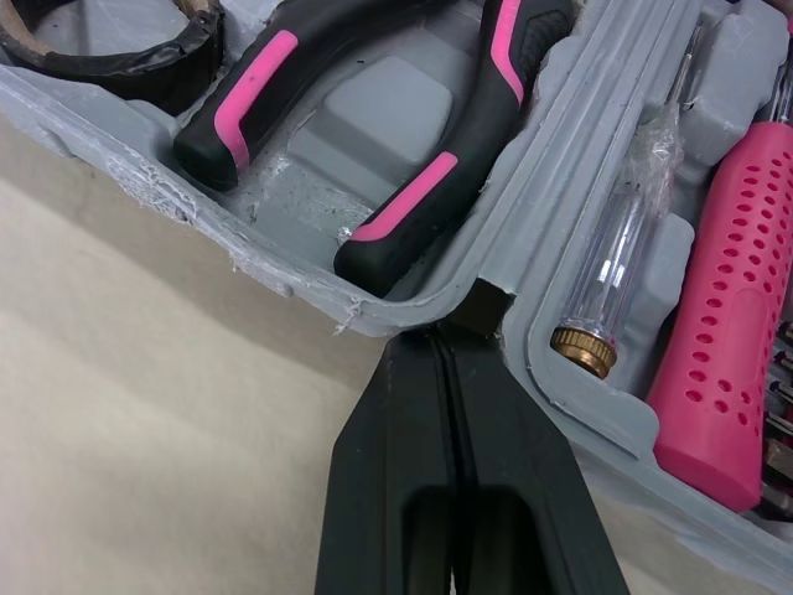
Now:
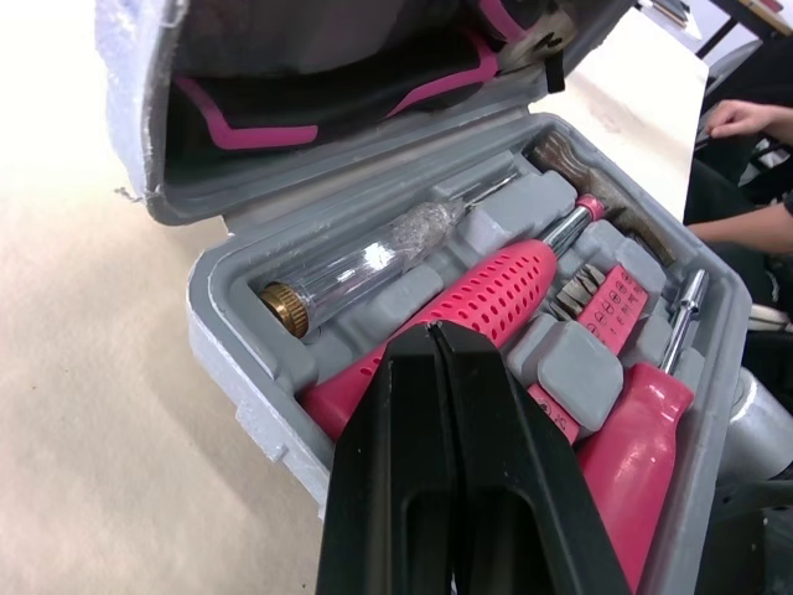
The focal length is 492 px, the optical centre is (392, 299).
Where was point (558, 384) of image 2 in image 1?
out of view
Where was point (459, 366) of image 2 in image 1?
on the gripper
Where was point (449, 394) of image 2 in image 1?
on the gripper
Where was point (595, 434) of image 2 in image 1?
out of view
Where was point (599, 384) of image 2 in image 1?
out of view
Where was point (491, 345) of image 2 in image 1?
on the gripper
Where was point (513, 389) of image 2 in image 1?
on the gripper
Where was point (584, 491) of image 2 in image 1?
on the gripper
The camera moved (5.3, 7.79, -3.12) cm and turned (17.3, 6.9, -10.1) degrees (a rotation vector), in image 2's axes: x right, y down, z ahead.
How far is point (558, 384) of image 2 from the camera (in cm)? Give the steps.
Match in image 1: out of view, so can't triangulate
Depth ≈ 11.9 cm
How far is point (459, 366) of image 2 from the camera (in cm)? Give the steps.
Match in image 1: it moves with the camera, so can't triangulate
Depth ≈ 7.4 cm
